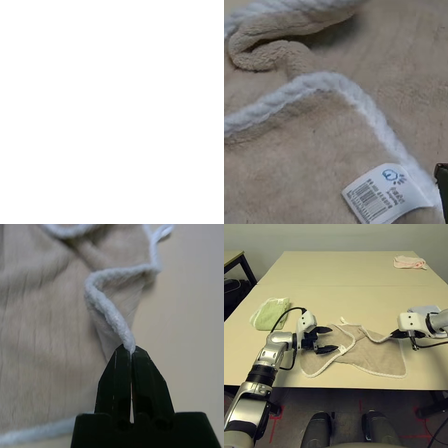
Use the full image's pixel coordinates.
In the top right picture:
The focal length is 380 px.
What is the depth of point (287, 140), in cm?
18.4
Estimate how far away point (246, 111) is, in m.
0.181
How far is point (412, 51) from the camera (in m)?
0.232
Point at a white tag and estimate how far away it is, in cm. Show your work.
Position in the image: (387, 195)
Edge pixels: (357, 217), (413, 180)
Apparent size = √((413 - 357)² + (217 - 180)²) = 67 px
True size ≈ 2.8 cm
Depth = focal length · true size / apparent size = 380 · 2.8 / 67 = 15.9 cm
